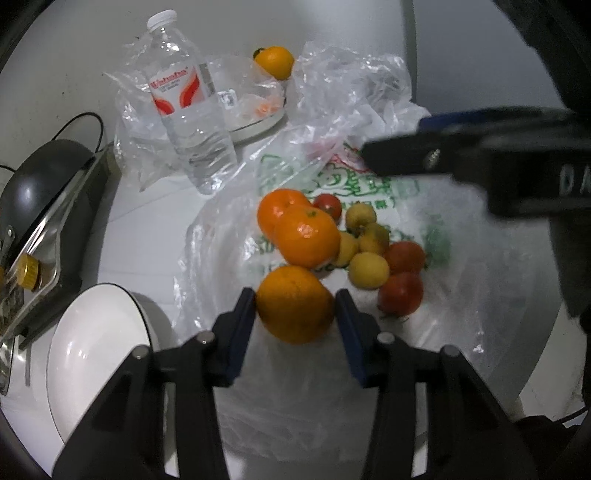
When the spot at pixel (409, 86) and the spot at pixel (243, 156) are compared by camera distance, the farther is the spot at pixel (243, 156).
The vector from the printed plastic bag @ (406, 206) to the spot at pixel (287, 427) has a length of 20.0 centimetres.
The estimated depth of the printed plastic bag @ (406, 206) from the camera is 19.2 centimetres.
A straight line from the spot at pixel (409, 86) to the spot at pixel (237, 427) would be 36.2 centimetres long.
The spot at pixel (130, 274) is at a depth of 19.3 centimetres.
